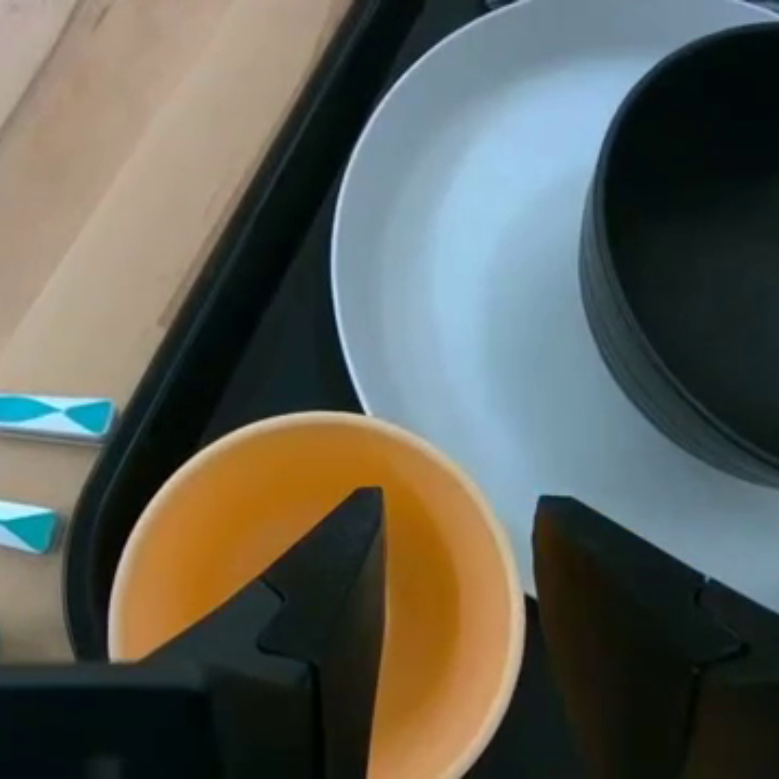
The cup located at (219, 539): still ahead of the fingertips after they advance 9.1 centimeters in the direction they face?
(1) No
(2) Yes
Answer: 1
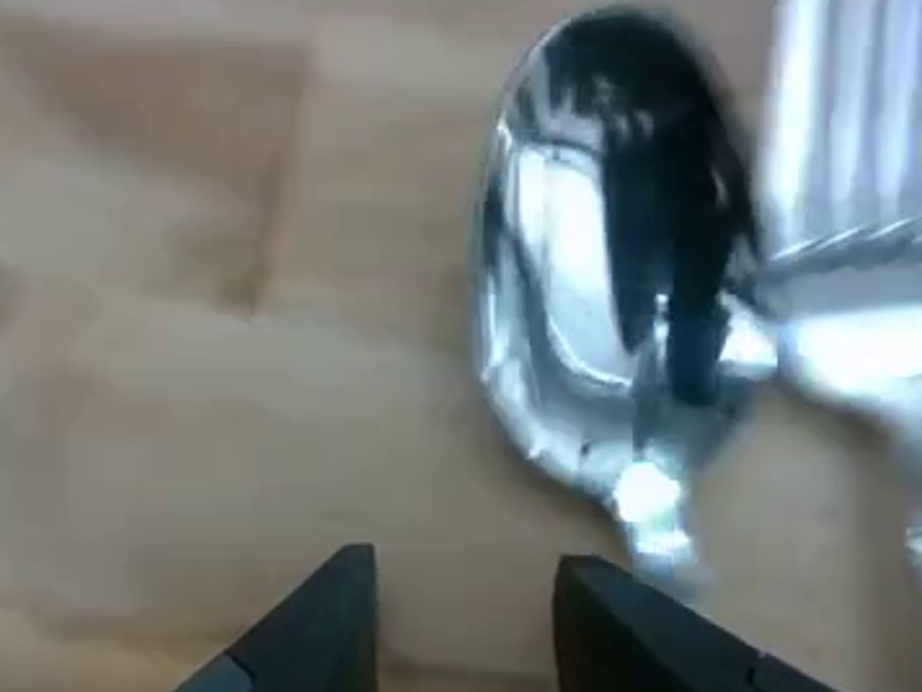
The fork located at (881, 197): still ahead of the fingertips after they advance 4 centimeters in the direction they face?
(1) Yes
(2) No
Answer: 2
